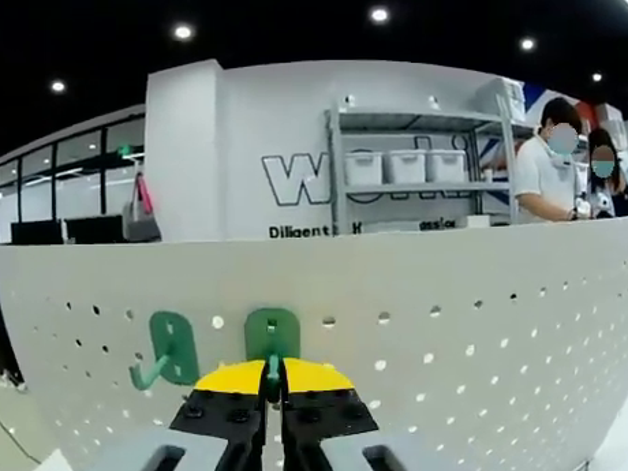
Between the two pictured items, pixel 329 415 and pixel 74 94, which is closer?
pixel 329 415

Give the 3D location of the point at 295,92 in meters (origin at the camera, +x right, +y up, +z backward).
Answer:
(-0.141, 1.341, -2.467)

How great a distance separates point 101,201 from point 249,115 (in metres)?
2.193

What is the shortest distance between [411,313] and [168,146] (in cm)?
256.2

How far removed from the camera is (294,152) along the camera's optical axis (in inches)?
98.72

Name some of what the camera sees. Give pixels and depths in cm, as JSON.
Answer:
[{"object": "mounting plate", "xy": [460, 339], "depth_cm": 13.0}]

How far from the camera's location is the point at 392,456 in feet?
0.163

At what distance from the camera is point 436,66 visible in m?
2.489

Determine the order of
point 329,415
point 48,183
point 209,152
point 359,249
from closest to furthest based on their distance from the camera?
point 329,415, point 359,249, point 209,152, point 48,183

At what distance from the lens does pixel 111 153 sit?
281.7 centimetres

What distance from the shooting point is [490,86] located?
2139mm

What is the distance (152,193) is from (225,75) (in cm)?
136.2

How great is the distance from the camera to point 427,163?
2.018 m

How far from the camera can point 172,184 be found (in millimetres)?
2210

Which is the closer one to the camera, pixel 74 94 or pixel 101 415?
pixel 101 415

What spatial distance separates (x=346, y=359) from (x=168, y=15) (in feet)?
9.851

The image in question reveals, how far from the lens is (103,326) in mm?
128

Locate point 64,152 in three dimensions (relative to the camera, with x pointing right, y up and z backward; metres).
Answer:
(-3.444, 1.167, -2.792)
